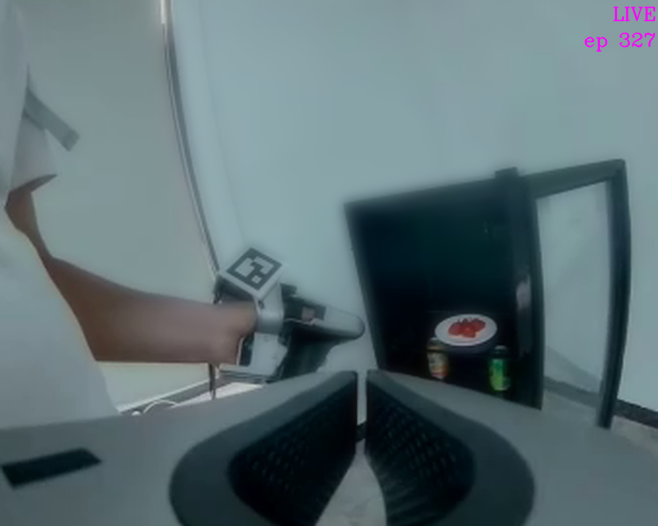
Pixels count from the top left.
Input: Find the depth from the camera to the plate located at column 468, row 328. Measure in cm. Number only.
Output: 70.4
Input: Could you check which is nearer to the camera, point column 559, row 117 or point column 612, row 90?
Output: point column 612, row 90
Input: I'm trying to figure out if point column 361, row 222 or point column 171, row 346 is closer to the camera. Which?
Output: point column 171, row 346
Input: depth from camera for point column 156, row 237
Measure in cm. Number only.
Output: 101.1
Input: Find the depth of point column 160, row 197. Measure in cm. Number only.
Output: 99.5
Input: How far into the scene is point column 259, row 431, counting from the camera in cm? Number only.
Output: 7.2
